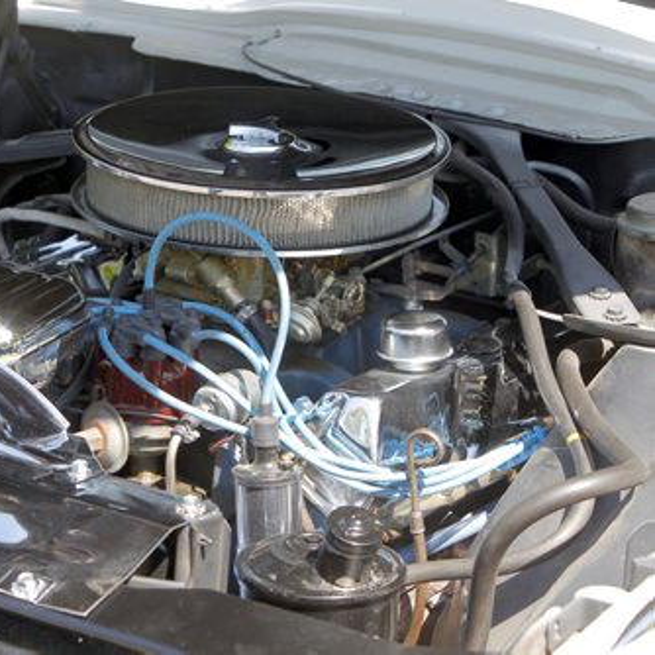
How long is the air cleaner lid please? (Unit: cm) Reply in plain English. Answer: Approximately 36 cm.
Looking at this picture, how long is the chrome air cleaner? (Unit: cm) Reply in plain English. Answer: Around 33 cm long.
